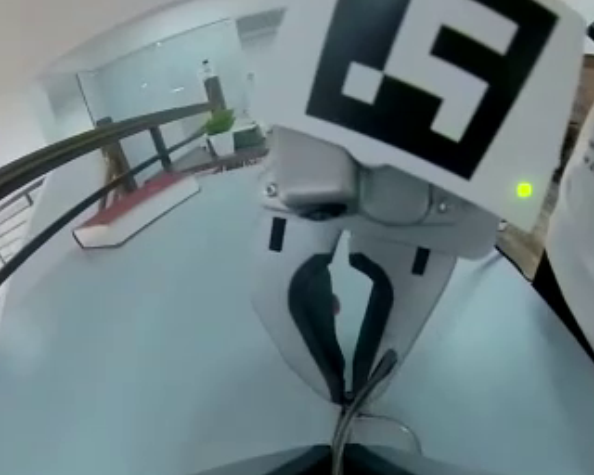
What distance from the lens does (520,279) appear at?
23.3 cm

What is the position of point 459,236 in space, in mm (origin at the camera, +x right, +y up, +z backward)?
(73, 3, -117)

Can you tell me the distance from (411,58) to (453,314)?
20.7cm

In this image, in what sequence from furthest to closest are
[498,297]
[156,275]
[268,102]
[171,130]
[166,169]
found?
[171,130] > [166,169] > [156,275] > [498,297] > [268,102]

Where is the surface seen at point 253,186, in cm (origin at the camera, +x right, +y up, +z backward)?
(-10.1, 11.9, -67.1)

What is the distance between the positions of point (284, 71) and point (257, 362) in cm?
20.1

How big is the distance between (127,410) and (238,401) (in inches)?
4.21

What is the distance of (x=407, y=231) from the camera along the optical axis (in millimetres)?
122

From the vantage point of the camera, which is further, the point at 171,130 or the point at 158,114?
the point at 171,130

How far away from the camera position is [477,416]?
0.132m

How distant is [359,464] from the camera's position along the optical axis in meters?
0.056

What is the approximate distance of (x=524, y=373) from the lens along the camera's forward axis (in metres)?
0.147

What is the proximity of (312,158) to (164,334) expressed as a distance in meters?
0.252

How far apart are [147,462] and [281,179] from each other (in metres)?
0.210

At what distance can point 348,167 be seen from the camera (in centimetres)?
10.8

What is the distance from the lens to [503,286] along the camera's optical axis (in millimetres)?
230

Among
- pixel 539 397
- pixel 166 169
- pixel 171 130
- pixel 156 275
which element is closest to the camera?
pixel 539 397

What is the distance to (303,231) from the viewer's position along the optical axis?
5.26 inches

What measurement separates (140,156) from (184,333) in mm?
4508

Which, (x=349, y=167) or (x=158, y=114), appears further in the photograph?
(x=158, y=114)

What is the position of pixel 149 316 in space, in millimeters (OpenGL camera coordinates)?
(-176, -85, -306)

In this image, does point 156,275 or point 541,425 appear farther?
point 156,275

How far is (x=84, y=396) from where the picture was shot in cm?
21.7
